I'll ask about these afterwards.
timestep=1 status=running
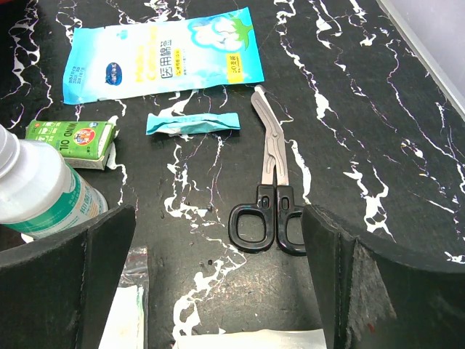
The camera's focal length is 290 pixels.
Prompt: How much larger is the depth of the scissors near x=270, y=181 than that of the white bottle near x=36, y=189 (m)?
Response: About 0.073 m.

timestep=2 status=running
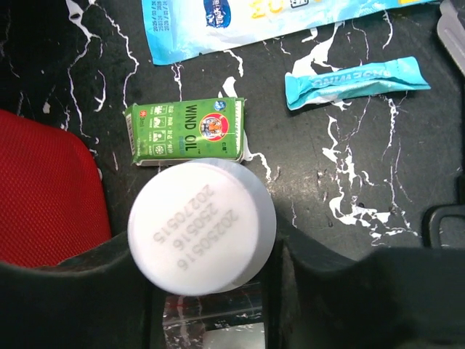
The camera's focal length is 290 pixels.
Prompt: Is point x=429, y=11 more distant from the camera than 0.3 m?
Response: No.

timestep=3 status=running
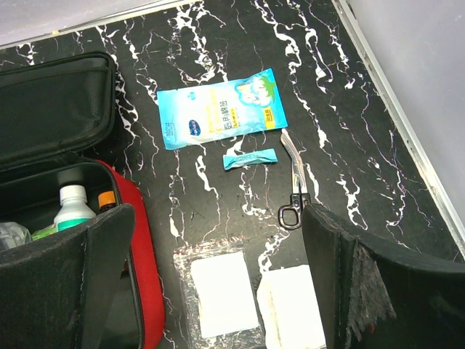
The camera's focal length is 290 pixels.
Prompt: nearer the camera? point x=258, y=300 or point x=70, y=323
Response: Point x=70, y=323.

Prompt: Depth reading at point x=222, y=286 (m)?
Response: About 0.350 m.

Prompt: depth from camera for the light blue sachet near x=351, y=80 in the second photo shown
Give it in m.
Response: About 0.152 m.

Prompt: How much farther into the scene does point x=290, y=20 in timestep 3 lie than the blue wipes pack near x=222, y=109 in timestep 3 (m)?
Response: About 0.065 m.

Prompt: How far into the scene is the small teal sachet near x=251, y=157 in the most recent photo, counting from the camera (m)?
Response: About 0.395 m.

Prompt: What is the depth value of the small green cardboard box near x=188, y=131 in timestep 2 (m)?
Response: About 0.148 m.

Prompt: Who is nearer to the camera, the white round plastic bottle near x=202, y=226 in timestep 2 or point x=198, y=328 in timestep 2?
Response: The white round plastic bottle near x=202, y=226 in timestep 2.

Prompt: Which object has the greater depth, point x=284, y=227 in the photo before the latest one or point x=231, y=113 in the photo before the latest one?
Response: Point x=231, y=113 in the photo before the latest one.

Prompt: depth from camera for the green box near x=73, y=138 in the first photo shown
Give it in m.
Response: About 0.203 m.

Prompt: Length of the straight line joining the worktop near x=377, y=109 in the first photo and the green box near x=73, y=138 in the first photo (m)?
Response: About 0.243 m.

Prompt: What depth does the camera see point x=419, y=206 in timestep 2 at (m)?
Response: About 0.149 m.

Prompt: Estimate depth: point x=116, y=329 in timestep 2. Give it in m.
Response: About 0.069 m.

